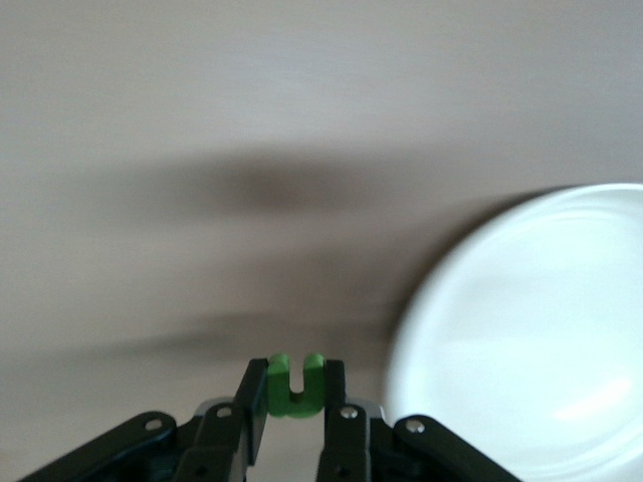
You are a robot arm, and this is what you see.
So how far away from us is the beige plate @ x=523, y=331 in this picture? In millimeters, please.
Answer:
212 mm.
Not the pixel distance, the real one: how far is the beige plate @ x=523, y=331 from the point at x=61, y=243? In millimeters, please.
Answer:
244 mm.
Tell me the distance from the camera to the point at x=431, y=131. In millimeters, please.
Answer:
188 mm.
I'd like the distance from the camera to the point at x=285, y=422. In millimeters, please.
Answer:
220 mm.
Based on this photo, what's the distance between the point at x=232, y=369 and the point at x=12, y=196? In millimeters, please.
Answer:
136 mm.
